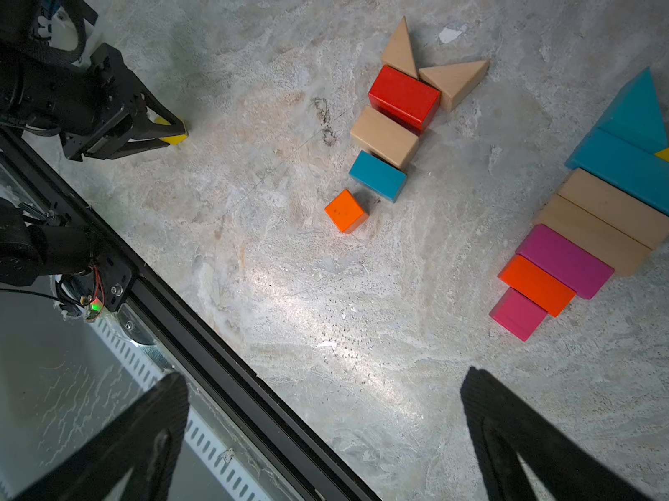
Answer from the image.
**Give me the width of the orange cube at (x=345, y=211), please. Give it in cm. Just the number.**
3.0

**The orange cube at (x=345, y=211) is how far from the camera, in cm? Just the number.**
28.5

